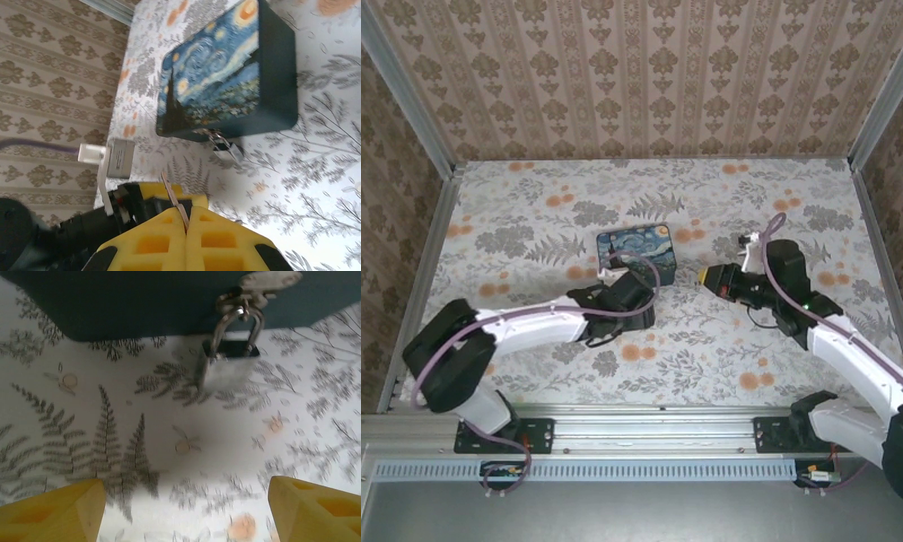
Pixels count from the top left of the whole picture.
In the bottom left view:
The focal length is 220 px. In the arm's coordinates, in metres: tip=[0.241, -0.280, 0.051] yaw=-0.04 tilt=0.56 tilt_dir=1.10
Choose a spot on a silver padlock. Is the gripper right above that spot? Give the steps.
Silver padlock: at (228, 364)
Going straight down, the gripper lands at: (170, 468)
Error right in the picture ≈ 0.026 m
Error up in the picture ≈ 0.056 m
Picture right, in the arm's axes = (cos(yaw), sin(yaw)) = (cos(-0.04), sin(-0.04)) = (0.999, -0.040)
Picture up, in the arm's axes = (-sin(yaw), cos(yaw)) = (0.040, 0.999)
Move = error right × picture right + error up × picture up = 0.026 × (0.999, -0.040) + 0.056 × (0.040, 0.999) = (0.028, 0.055) m
Goal = tip + move = (0.241, -0.280) + (0.028, 0.055) = (0.269, -0.225) m
Length of the move = √(0.028² + 0.055²) = 0.062 m
Lined up (within 0.02 m)? 0.062 ≥ 0.02, so no
